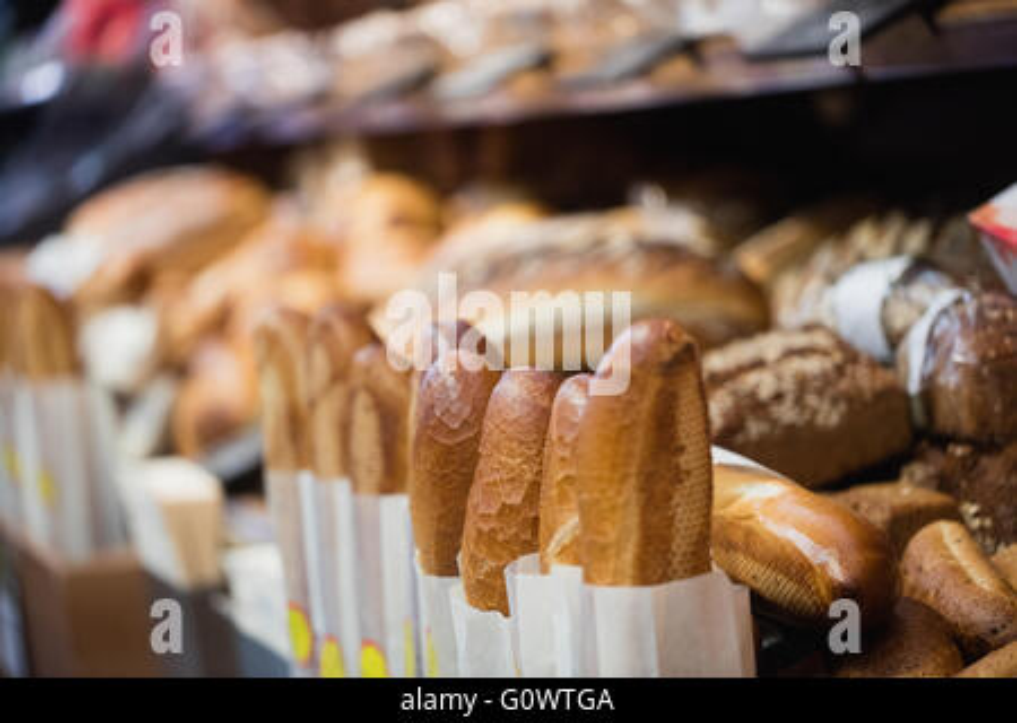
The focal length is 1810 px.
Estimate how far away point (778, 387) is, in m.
1.300
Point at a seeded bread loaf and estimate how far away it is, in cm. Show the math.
Location: (805, 405)
Endpoints: (706, 378), (909, 432)
Span in pixels = sqrt((909 - 706)^2 + (432 - 378)^2) = 210 px
Physical span ≈ 15.0 cm
Distance = focal length * physical span / span in pixels = 1810 * 15.0 / 210 = 129.3 cm
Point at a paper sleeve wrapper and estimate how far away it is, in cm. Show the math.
Location: (629, 626)
Endpoints: (511, 617), (751, 636)
Span in pixels = sqrt((751 - 511)^2 + (636 - 617)^2) = 241 px
Physical span ≈ 13.3 cm
Distance = focal length * physical span / span in pixels = 1810 * 13.3 / 241 = 99.9 cm
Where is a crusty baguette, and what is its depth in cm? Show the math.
Location: (645, 464)
Endpoints: (638, 584), (654, 319)
Span in pixels = sqrt((654 - 638)^2 + (584 - 319)^2) = 265 px
Physical span ≈ 14.6 cm
Distance = focal length * physical span / span in pixels = 1810 * 14.6 / 265 = 99.7 cm
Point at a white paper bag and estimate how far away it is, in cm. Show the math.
Location: (337, 579)
Endpoints: (335, 480), (340, 676)
Span in pixels = sqrt((340 - 335)^2 + (676 - 480)^2) = 196 px
Physical span ≈ 14.1 cm
Distance = focal length * physical span / span in pixels = 1810 * 14.1 / 196 = 130.2 cm
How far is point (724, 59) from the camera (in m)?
1.501
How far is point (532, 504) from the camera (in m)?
1.093
